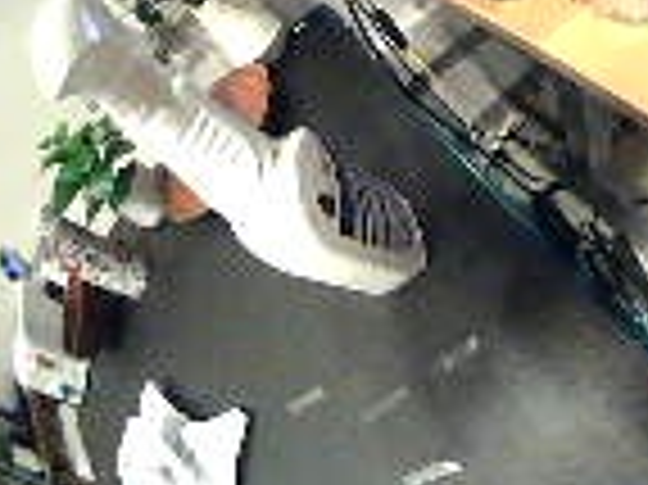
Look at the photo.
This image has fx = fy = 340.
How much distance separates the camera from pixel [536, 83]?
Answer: about 35.8 inches
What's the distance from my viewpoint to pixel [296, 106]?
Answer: about 18.6 inches
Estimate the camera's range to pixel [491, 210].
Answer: about 9.8 inches
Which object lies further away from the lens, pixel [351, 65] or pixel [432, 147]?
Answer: pixel [351, 65]
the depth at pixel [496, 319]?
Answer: about 9.1 inches
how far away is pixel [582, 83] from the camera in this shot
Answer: about 9.1 inches
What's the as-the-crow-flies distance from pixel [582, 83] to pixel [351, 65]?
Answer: about 11.8 inches
